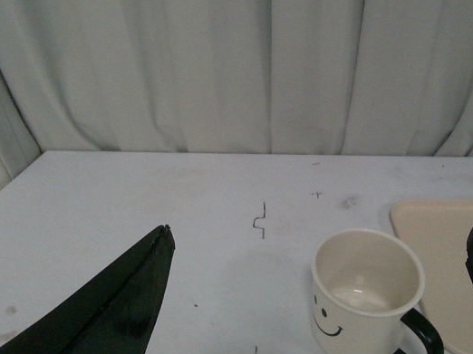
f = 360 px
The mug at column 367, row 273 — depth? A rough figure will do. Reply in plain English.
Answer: About 0.37m.
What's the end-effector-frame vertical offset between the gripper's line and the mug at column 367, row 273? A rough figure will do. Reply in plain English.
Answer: 0.22m down in the wrist view.
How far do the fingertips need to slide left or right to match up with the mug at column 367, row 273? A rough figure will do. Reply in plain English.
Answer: Roughly 0.08m right.
